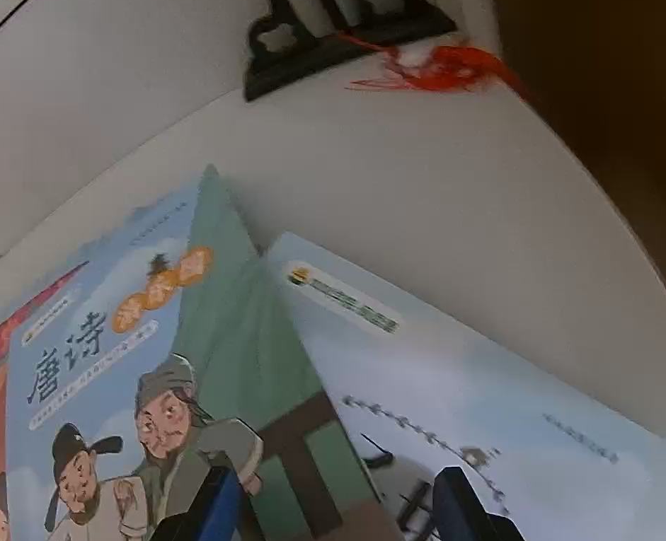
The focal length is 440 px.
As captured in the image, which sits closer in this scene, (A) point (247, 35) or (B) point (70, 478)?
(B) point (70, 478)

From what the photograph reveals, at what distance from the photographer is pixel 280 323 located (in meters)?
0.147

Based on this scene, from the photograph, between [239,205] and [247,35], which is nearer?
[239,205]

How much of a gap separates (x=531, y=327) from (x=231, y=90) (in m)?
0.290

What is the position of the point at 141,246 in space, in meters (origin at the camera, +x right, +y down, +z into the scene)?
(-0.095, -0.015, 0.204)

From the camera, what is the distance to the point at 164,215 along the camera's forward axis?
211mm

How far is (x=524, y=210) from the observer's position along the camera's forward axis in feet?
0.547

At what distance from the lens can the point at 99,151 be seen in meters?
0.332

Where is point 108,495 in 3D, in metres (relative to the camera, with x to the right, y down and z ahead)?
(-0.085, 0.080, 0.131)

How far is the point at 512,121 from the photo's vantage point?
0.654 ft

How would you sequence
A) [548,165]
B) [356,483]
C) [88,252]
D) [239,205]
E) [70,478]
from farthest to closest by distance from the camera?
[88,252] → [239,205] → [548,165] → [70,478] → [356,483]

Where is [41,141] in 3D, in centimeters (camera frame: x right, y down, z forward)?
(-24.5, -12.6, 30.4)

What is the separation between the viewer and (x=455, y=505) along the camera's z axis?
8.8cm

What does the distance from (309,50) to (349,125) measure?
0.095 meters

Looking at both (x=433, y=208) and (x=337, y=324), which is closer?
(x=337, y=324)

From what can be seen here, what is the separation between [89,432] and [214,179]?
13.3 centimetres

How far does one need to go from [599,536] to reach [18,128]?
444 millimetres

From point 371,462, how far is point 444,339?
4.9cm

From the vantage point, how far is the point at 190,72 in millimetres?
304

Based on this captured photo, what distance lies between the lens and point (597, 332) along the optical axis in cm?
12.9

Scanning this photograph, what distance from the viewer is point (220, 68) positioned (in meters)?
0.308

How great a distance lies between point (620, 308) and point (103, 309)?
0.724 ft

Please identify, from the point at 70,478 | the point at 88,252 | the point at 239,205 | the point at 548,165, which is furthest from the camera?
the point at 88,252
